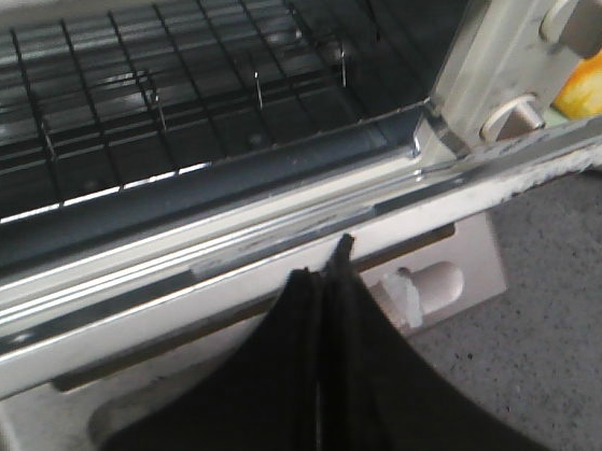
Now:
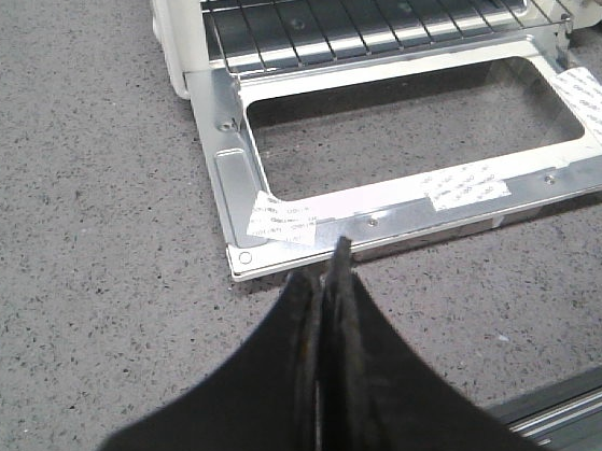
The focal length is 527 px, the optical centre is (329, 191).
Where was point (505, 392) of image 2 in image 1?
out of view
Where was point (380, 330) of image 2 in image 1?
on the gripper
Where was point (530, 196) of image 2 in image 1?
out of view
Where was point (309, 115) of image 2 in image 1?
hidden
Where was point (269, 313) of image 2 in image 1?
on the gripper
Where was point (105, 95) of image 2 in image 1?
out of view
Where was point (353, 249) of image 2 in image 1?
out of view
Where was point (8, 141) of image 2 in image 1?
out of view
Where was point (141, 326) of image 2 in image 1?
out of view
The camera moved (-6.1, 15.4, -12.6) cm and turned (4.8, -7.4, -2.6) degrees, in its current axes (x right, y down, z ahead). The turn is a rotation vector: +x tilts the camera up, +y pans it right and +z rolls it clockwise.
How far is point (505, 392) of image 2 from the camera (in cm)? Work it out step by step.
Same point in image 1: out of view, so can't triangulate
Estimated depth ~ 28.1 cm
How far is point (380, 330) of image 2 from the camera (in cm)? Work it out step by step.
Same point in image 1: it moves with the camera, so can't triangulate
Estimated depth ~ 9.2 cm
